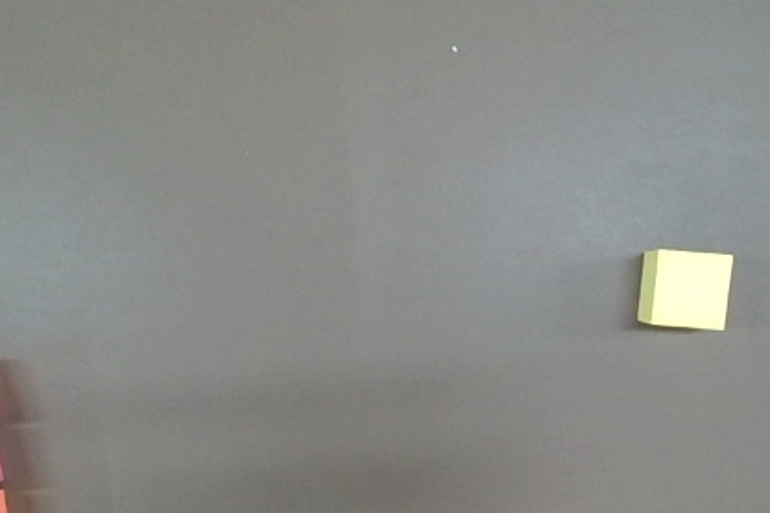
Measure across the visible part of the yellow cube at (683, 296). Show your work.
Real size: about 6.3 cm
Endpoints: (681, 328), (688, 250)
Size in pixels = sqrt((688 - 681)^2 + (328 - 250)^2) = 78 px
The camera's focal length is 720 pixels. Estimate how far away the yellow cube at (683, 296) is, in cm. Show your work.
Depth = focal length * real size / size in pixels = 720 * 6.3 / 78 = 58.2 cm
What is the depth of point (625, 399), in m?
0.659
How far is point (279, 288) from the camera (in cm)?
66.4
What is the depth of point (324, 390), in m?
0.674
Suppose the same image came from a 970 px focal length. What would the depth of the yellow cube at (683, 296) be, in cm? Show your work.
Depth = focal length * real size / size in pixels = 970 * 6.3 / 78 = 78.3 cm
